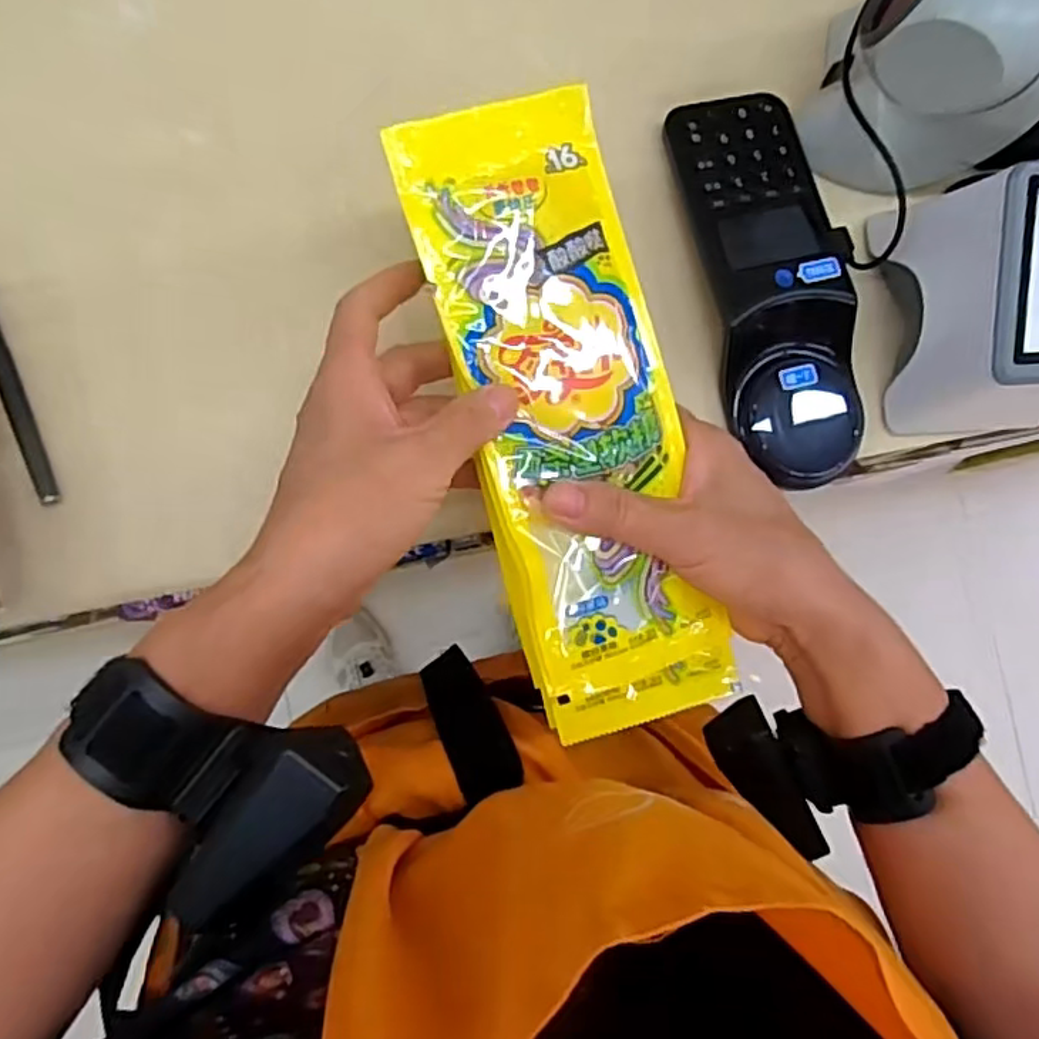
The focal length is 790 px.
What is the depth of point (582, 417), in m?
0.324
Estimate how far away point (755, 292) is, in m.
0.425
